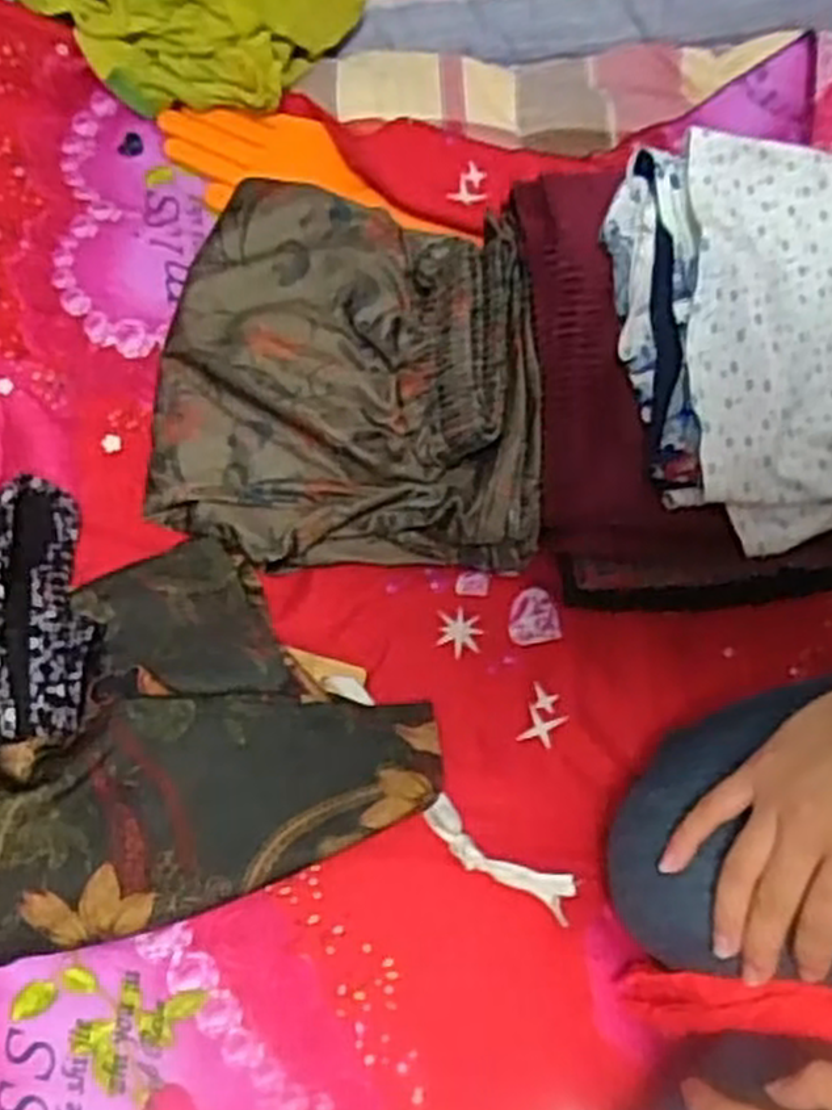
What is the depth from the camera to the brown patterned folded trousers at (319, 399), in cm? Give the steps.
Edge pixels: (156, 379), (539, 379)
Physical span parallel to the image plane ≈ 24.9 cm
Span in pixels = 539 - 156 = 383 px
Focal length ≈ 1030 px
Distance = focal length × physical span / span in pixels = 1030 × 24.9 / 383 = 67.0 cm
